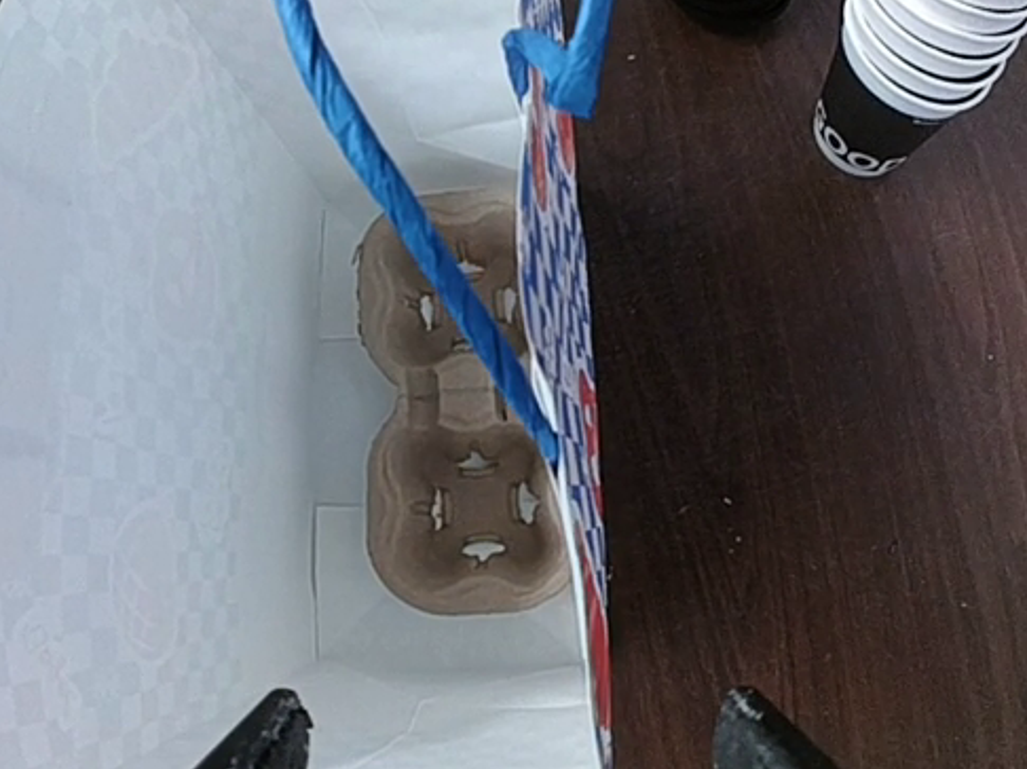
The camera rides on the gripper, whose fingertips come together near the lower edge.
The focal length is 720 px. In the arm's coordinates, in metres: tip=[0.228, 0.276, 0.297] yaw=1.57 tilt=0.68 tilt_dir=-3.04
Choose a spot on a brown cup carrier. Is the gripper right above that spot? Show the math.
Brown cup carrier: pixel (463, 524)
Spot straight below the gripper: (555, 595)
Offset right in the picture: about -0.050 m
Offset up in the picture: about 0.036 m
Picture right, in the arm's axes = (cos(yaw), sin(yaw)) = (cos(1.57), sin(1.57)) = (0.001, 1.000)
Picture up, in the arm's axes = (-sin(yaw), cos(yaw)) = (-1.000, 0.001)
Move = offset right * picture right + offset up * picture up = -0.050 * (0.001, 1.000) + 0.036 * (-1.000, 0.001) = (-0.036, -0.050) m
Goal = tip + move = (0.228, 0.276) + (-0.036, -0.050) = (0.192, 0.226) m
Length of the move = sqrt((-0.036)^2 + (-0.050)^2) = 0.062 m
Lined up (within 0.02 m)? 0.062 >= 0.02, so no
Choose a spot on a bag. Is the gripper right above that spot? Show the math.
Bag: pixel (132, 556)
Spot straight below the gripper: (555, 595)
Offset right in the picture: about -0.132 m
Offset up in the picture: about 0.019 m
Picture right, in the arm's axes = (cos(yaw), sin(yaw)) = (cos(1.57), sin(1.57)) = (0.001, 1.000)
Picture up, in the arm's axes = (-sin(yaw), cos(yaw)) = (-1.000, 0.001)
Move = offset right * picture right + offset up * picture up = -0.132 * (0.001, 1.000) + 0.019 * (-1.000, 0.001) = (-0.019, -0.132) m
Goal = tip + move = (0.228, 0.276) + (-0.019, -0.132) = (0.209, 0.144) m
Length of the move = sqrt((-0.019)^2 + (-0.132)^2) = 0.133 m
Lined up (within 0.02 m)? 0.133 >= 0.02, so no
